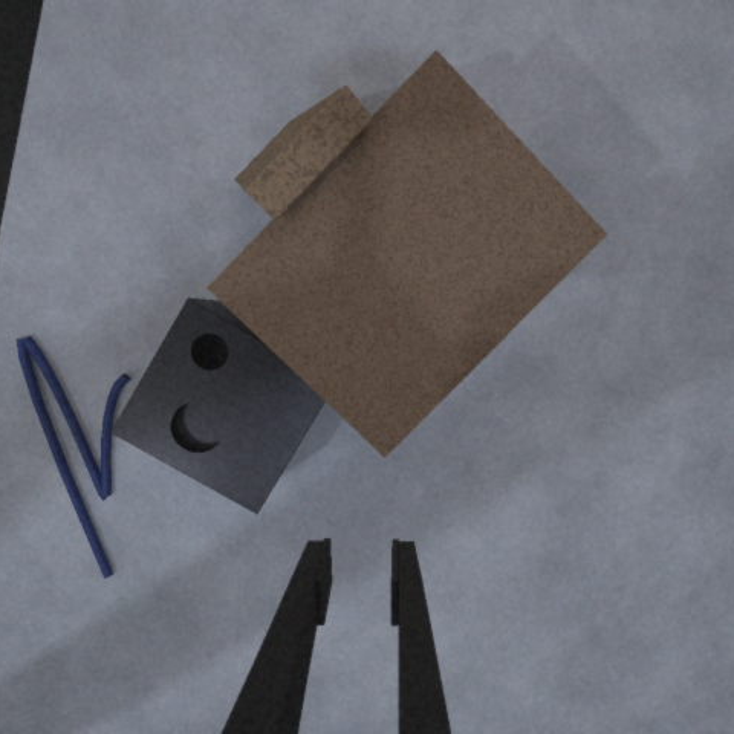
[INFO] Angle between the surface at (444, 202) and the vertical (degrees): 90
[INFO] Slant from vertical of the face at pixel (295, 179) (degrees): 69
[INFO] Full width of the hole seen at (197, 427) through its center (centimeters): 3
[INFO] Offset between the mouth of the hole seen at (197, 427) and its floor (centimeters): 1
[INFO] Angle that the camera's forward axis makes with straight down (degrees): 6
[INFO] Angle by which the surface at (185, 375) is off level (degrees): 0
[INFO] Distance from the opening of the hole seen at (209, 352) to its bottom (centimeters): 3
